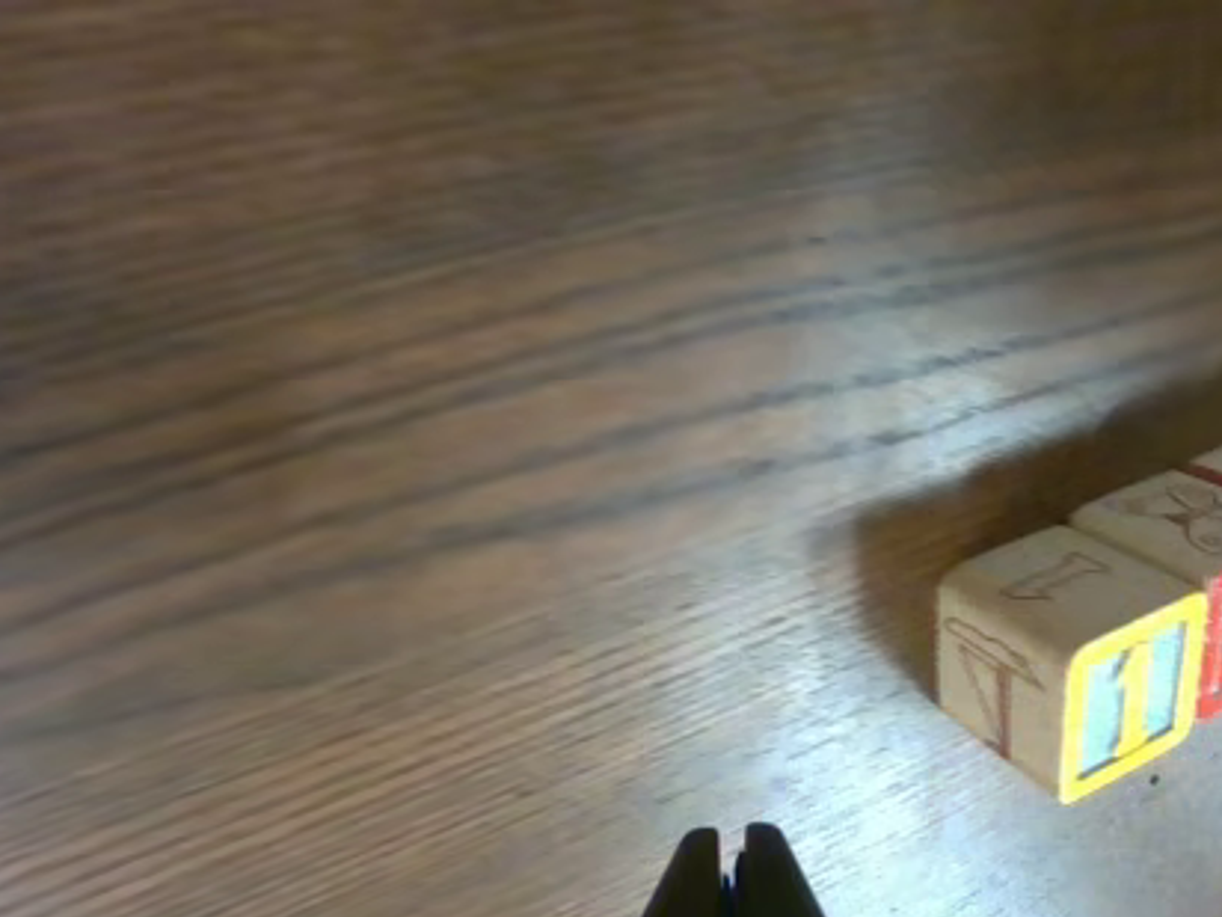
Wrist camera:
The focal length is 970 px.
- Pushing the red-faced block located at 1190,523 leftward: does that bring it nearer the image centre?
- Yes
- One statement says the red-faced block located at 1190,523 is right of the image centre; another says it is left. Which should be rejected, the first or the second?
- The second
